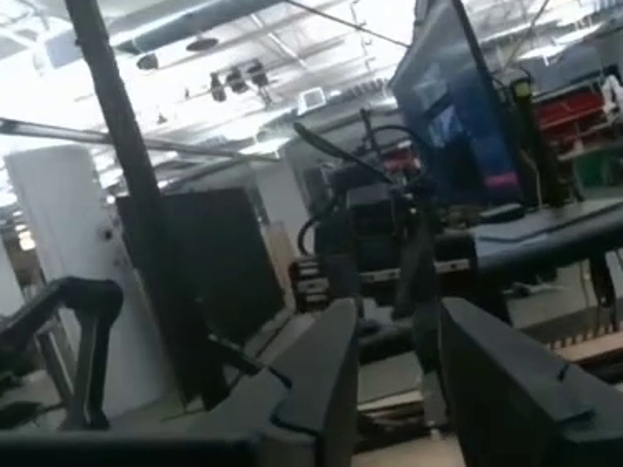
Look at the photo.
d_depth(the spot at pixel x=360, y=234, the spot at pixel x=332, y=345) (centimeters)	46.0
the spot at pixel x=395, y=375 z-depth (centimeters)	115.8
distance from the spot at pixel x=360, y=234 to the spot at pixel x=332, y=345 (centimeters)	46.3
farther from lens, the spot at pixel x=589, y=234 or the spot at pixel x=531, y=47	spot at pixel x=531, y=47
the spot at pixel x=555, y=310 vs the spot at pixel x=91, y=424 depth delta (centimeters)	262.4
